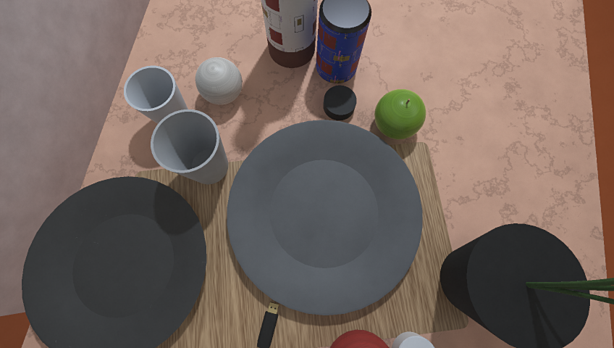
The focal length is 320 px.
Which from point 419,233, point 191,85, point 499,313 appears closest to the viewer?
point 499,313

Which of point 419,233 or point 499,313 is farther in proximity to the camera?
point 419,233

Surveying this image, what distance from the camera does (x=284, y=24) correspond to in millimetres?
422

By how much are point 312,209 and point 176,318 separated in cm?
21.8

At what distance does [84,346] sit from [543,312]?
1.678 ft

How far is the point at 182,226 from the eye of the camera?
43.2 cm

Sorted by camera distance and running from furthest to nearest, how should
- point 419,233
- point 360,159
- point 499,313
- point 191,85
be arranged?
point 191,85, point 360,159, point 419,233, point 499,313

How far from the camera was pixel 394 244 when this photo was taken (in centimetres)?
42.8

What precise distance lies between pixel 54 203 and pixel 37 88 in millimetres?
257

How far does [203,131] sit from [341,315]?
0.30m

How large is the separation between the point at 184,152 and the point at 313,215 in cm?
19.8

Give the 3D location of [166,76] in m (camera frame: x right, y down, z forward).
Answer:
(-0.188, -0.130, 0.427)

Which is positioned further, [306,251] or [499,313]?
[306,251]

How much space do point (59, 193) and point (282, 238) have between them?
622 millimetres

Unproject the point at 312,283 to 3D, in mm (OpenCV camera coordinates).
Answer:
(7, 142, 416)

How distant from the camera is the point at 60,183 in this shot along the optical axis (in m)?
0.74

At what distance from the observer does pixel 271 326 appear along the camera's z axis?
40.2cm

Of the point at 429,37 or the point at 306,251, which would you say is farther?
the point at 429,37

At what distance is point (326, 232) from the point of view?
1.445 ft

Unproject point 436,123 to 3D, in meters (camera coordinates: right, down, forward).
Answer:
(0.198, -0.077, 0.492)

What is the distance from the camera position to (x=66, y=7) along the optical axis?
68.0cm

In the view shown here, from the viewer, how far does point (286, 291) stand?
407mm

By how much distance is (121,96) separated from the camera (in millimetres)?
498
